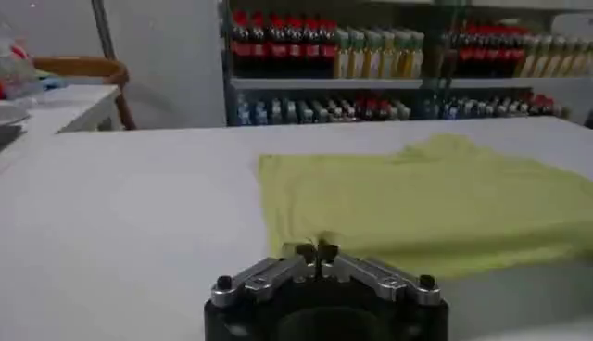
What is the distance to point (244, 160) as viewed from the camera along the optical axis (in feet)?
1.700

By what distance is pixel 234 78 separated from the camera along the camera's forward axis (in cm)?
130.8

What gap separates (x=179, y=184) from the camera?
1.465ft

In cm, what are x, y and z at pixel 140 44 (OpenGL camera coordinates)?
(-86.8, 71.5, -167.7)

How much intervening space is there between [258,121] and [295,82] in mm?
243

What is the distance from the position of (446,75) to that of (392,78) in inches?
9.15

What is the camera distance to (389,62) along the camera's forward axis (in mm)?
1393

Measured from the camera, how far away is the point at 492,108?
1.624m

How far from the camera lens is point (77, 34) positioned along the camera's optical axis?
1607mm

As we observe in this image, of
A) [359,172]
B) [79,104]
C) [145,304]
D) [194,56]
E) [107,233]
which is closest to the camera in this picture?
[145,304]

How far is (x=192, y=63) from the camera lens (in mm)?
1761

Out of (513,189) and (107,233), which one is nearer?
(107,233)

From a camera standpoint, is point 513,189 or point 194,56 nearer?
point 513,189

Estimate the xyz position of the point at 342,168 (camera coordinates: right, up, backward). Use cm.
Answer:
(7.4, 1.0, -50.5)

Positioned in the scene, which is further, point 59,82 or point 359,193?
point 59,82

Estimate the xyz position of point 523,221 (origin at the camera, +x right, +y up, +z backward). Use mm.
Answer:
(289, -61, -387)

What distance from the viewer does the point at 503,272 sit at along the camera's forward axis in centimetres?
31.8

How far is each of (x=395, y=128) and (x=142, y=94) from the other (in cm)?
164.4

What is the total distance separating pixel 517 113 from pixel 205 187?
1.817 metres

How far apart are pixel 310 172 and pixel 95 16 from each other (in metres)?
1.725

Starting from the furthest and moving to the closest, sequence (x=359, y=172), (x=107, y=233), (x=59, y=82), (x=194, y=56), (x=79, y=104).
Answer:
(x=194, y=56)
(x=59, y=82)
(x=79, y=104)
(x=359, y=172)
(x=107, y=233)

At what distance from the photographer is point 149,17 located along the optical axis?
63.82 inches

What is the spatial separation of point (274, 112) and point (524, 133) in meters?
0.956
